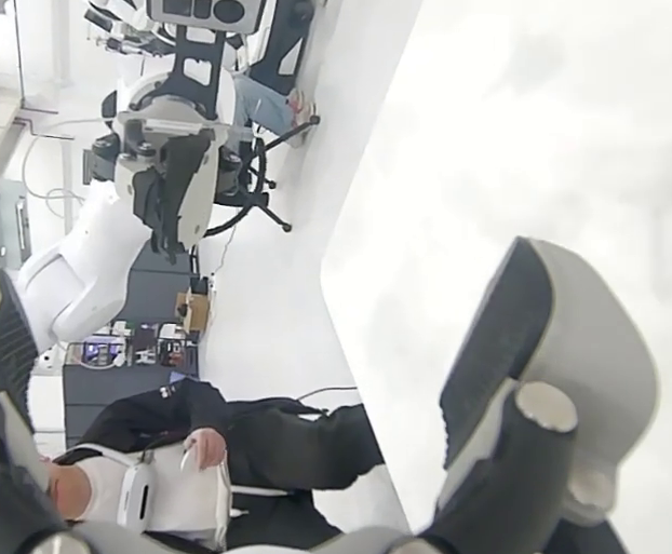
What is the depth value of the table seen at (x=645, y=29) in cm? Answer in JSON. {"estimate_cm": 30.8}
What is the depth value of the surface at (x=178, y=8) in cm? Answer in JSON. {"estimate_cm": 24.9}
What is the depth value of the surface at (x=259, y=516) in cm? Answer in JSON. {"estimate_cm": 118.5}
